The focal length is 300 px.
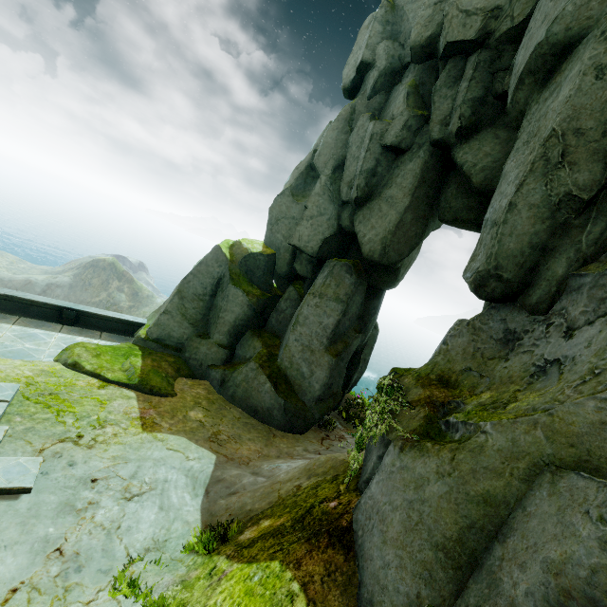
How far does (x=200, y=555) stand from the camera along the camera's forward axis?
17.7 feet

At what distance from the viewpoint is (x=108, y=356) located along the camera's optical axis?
11.1m

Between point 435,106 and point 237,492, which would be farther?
point 435,106

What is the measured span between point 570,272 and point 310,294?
8331 millimetres

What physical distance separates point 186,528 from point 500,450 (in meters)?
6.13

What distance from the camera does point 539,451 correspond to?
357 cm

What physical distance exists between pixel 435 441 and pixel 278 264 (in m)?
11.8

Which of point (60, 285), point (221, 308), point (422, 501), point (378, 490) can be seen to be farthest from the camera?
point (60, 285)

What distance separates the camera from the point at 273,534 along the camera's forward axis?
5.16 meters

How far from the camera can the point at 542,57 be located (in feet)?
18.9

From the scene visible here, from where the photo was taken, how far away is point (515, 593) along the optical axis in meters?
2.60

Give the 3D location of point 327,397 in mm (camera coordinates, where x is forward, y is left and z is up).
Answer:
(11727, -934, -3646)

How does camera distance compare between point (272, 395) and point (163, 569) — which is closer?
point (163, 569)

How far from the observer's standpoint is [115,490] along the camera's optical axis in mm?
6418

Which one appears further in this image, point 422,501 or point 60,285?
point 60,285

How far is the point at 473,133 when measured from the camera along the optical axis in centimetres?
870

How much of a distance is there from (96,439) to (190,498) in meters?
2.81

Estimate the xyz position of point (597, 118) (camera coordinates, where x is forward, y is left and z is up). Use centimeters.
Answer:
(492, -477, 300)

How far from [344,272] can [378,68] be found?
8259 mm

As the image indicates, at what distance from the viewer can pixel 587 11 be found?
503 cm

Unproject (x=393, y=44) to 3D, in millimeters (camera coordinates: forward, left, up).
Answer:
(11922, -3521, 10189)

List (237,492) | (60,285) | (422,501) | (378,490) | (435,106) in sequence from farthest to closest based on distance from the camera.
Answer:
(60,285) > (435,106) > (237,492) > (378,490) > (422,501)

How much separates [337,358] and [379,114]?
9968 millimetres
